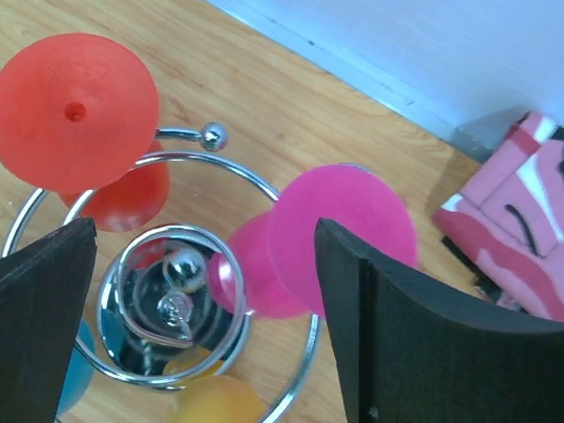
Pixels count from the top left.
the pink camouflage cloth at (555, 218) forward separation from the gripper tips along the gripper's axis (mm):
156
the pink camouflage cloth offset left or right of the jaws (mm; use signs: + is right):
319
